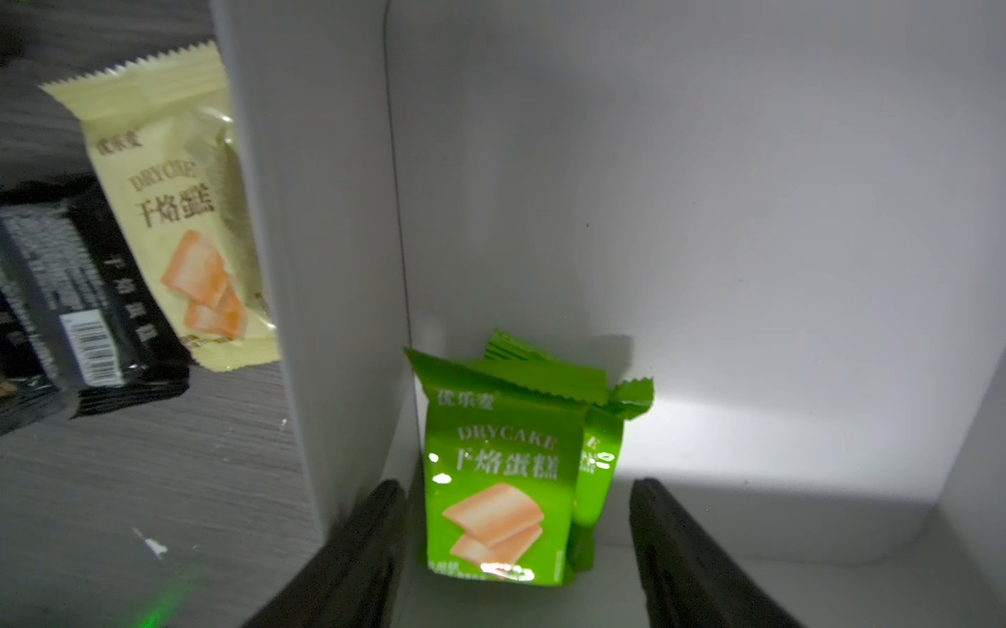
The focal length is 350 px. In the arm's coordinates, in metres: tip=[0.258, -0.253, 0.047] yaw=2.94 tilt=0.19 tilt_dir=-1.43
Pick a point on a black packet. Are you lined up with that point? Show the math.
Black packet: at (106, 338)
Where the gripper would land: (507, 501)
Offset right in the image ≈ -0.138 m
Offset up in the image ≈ 0.031 m
Image right, in the arm's axes = (cos(yaw), sin(yaw)) = (cos(2.94), sin(2.94)) = (-0.980, 0.200)
Image up, in the arm's axes = (-sin(yaw), cos(yaw)) = (-0.200, -0.980)
Move = offset right × image right + offset up × image up = -0.138 × (-0.980, 0.200) + 0.031 × (-0.200, -0.980) = (0.129, -0.058) m
New position = tip + move = (0.258, -0.253) + (0.129, -0.058) = (0.387, -0.311) m
Length of the move = √(0.129² + (-0.058)²) = 0.141 m
Lined up (within 0.02 m)? 0.141 ≥ 0.02, so no
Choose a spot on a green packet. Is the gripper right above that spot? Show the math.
Green packet: at (508, 411)
Where the gripper would land: (507, 501)
Offset right in the image ≈ 0.000 m
Offset up in the image ≈ 0.024 m
Image right, in the arm's axes = (cos(yaw), sin(yaw)) = (cos(2.94), sin(2.94)) = (-0.980, 0.200)
Image up, in the arm's axes = (-sin(yaw), cos(yaw)) = (-0.200, -0.980)
Move = offset right × image right + offset up × image up = 0.000 × (-0.980, 0.200) + 0.024 × (-0.200, -0.980) = (-0.005, -0.024) m
New position = tip + move = (0.258, -0.253) + (-0.005, -0.024) = (0.253, -0.277) m
Length of the move = √((-0.005)² + (-0.024)²) = 0.025 m
Lined up (within 0.02 m)? 0.025 ≥ 0.02, so no
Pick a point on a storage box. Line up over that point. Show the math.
Storage box: at (697, 190)
Where the gripper would land: (507, 501)
Offset right in the image ≈ 0.050 m
Offset up in the image ≈ 0.076 m
Image right, in the arm's axes = (cos(yaw), sin(yaw)) = (cos(2.94), sin(2.94)) = (-0.980, 0.200)
Image up, in the arm's axes = (-sin(yaw), cos(yaw)) = (-0.200, -0.980)
Move = offset right × image right + offset up × image up = 0.050 × (-0.980, 0.200) + 0.076 × (-0.200, -0.980) = (-0.064, -0.064) m
New position = tip + move = (0.258, -0.253) + (-0.064, -0.064) = (0.194, -0.317) m
Length of the move = √((-0.064)² + (-0.064)²) = 0.091 m
Lined up to begin with (within 0.02 m)? 0.091 ≥ 0.02, so no
